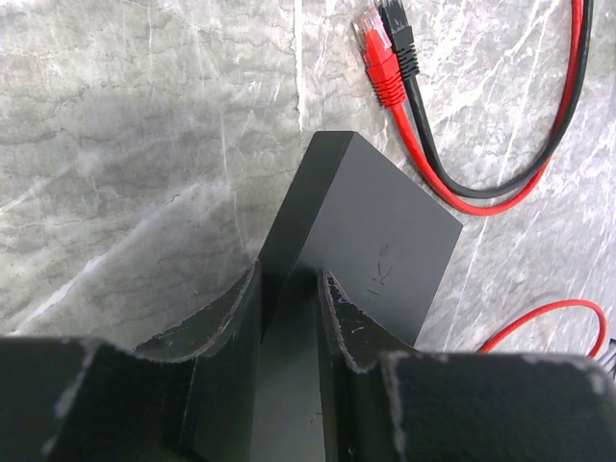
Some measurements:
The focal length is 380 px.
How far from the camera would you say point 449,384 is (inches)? 1.2 inches
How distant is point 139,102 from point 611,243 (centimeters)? 57.5 centimeters
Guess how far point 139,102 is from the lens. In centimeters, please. 12.2 centimeters
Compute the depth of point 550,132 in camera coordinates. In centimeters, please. 30.6 centimeters
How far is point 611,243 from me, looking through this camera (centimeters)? 47.9 centimeters
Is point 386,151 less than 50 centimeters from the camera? yep
